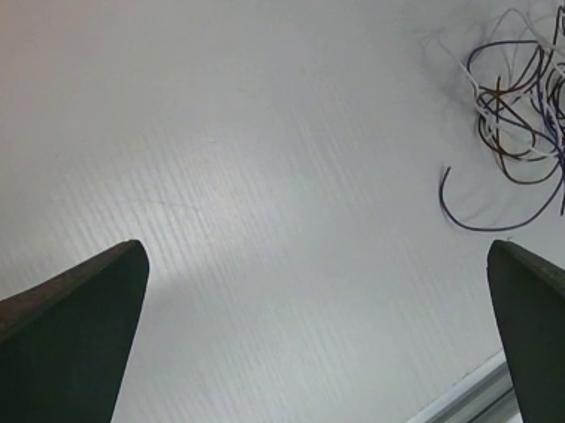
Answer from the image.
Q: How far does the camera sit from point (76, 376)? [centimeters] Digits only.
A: 11
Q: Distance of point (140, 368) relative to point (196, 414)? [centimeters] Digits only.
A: 4
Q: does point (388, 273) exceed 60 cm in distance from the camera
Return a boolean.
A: false
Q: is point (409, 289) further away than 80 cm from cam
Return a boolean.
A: false
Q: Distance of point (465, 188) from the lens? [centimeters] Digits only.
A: 37
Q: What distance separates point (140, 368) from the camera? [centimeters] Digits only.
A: 28
